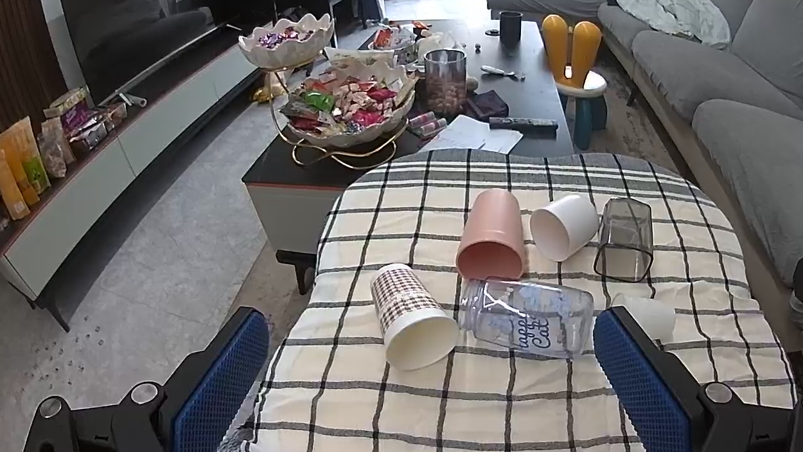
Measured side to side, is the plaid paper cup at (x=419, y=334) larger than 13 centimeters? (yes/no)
no
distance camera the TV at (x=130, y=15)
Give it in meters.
1.348 meters
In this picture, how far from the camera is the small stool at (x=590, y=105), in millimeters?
1452 millimeters
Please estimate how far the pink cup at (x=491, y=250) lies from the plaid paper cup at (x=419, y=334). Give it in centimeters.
12.1 centimeters
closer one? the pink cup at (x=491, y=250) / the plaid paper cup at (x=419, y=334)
the plaid paper cup
